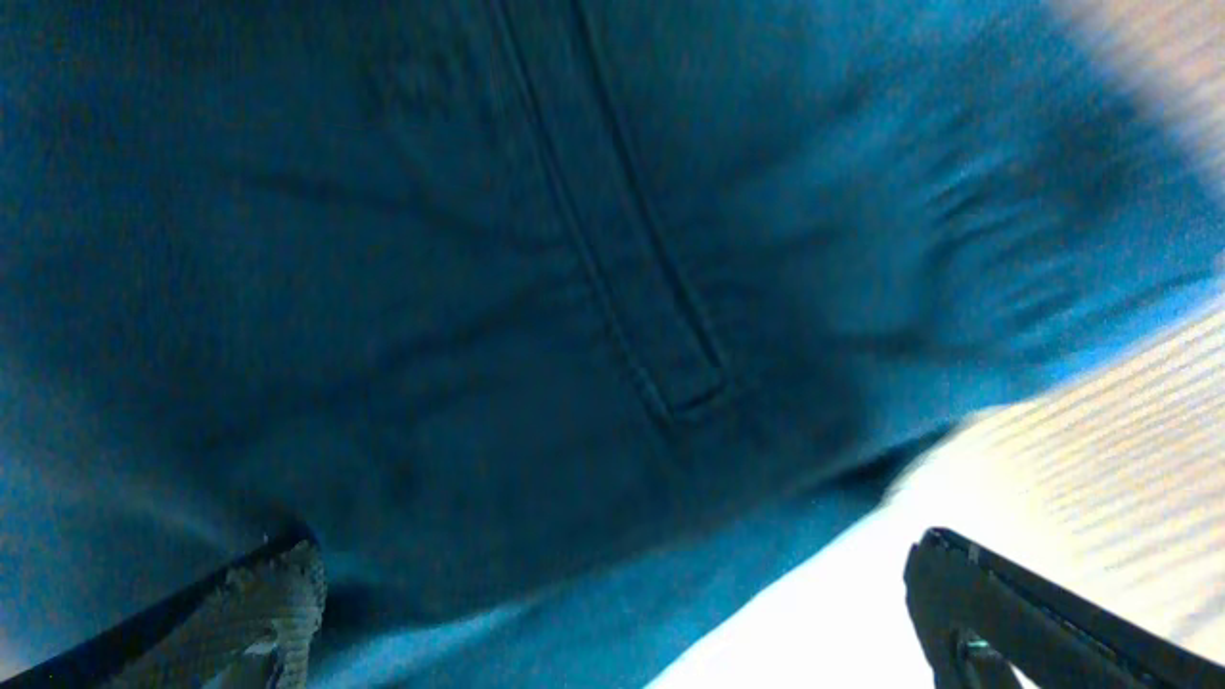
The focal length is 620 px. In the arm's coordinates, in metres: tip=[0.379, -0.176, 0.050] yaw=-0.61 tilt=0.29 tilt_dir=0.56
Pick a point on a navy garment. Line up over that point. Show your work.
Navy garment: at (500, 278)
Going straight down, the gripper lands at: (583, 432)
Gap right in the picture: about -0.020 m
Gap up in the picture: about 0.040 m
Picture right, in the arm's axes = (cos(yaw), sin(yaw)) = (cos(-0.61), sin(-0.61)) = (0.820, -0.573)
Picture up, in the arm's axes = (-sin(yaw), cos(yaw)) = (0.573, 0.820)
Move = gap right * picture right + gap up * picture up = -0.020 * (0.820, -0.573) + 0.040 * (0.573, 0.820) = (0.007, 0.044) m
Target = tip + move = (0.379, -0.176) + (0.007, 0.044) = (0.386, -0.132) m
Length of the move = sqrt(0.007^2 + 0.044^2) = 0.045 m
Lined up before the move (within 0.02 m)? 0.045 >= 0.02, so no
